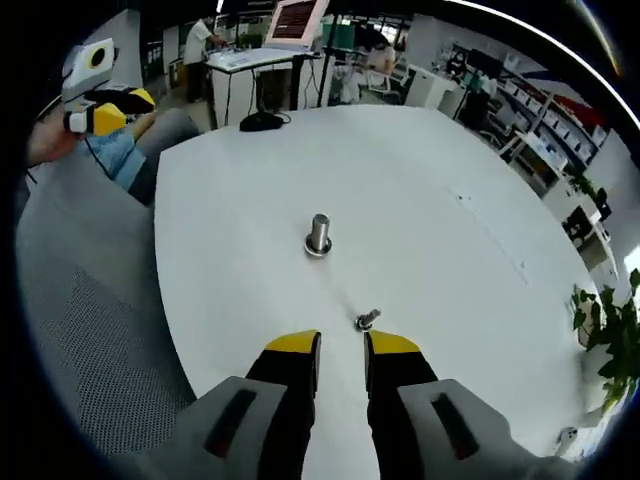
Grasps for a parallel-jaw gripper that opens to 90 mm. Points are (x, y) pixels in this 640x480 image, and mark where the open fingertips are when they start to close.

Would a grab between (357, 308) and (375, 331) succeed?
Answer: Yes

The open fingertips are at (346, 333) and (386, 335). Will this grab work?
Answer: No

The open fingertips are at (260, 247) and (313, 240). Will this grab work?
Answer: No

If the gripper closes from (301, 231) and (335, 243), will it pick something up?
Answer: Yes

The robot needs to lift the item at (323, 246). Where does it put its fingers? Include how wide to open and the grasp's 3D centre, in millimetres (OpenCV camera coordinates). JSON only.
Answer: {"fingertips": [[292, 238], [343, 233]], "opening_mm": 65, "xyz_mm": [-21, -2, 261]}

